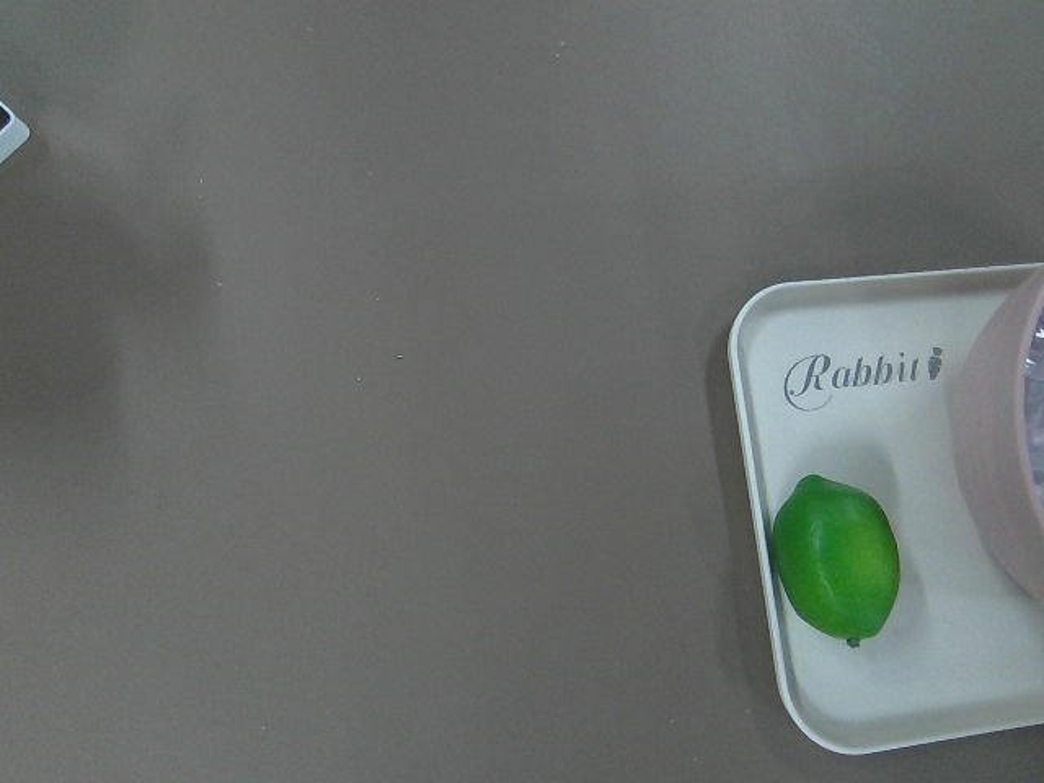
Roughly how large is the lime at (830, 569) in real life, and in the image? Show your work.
Physical size ≈ 6.1 cm
Opposite edges: (805, 620), (868, 495)
Apparent size = √((868 - 805)² + (620 - 495)²) = 140 px
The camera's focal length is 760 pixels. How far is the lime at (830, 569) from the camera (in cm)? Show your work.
Depth = focal length · physical size / apparent size = 760 · 6.1 / 140 = 33.1 cm
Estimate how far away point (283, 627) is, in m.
0.332
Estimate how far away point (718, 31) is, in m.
0.399
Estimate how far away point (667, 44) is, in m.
0.394
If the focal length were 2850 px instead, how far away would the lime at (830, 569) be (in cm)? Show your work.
Depth = focal length · physical size / apparent size = 2850 · 6.1 / 140 = 124.2 cm
